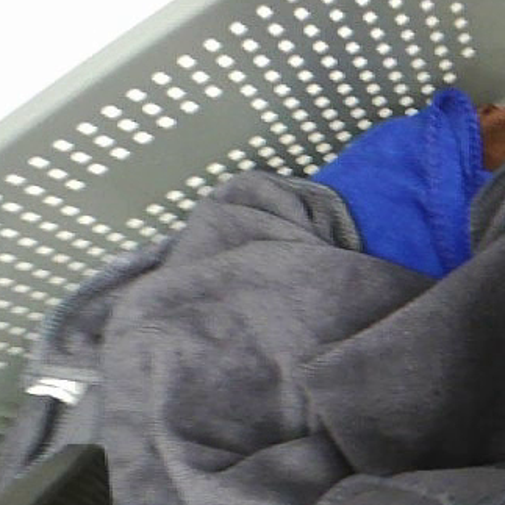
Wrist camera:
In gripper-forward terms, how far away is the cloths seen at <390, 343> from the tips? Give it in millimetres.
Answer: approximately 121 mm
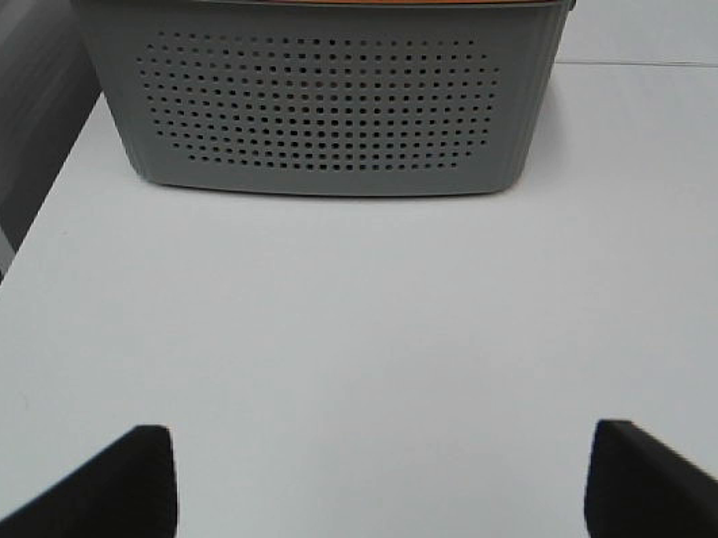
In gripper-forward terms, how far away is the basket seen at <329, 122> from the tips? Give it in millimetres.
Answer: approximately 395 mm
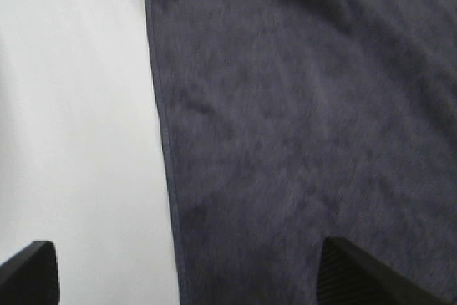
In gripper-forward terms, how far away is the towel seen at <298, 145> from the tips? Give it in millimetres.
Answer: approximately 172 mm
